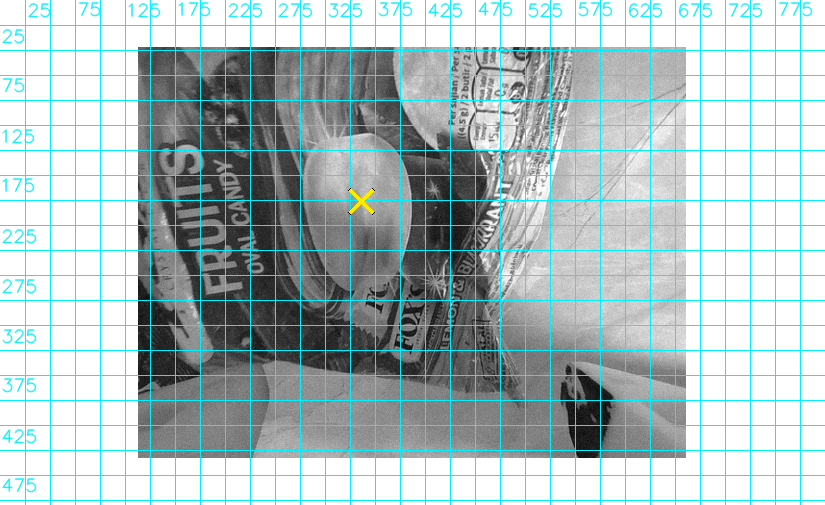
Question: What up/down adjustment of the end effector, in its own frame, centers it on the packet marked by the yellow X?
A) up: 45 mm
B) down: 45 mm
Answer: A

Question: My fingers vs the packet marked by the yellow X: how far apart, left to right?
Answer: left: 14 mm

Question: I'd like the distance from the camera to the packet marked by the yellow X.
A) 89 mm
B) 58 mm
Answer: A

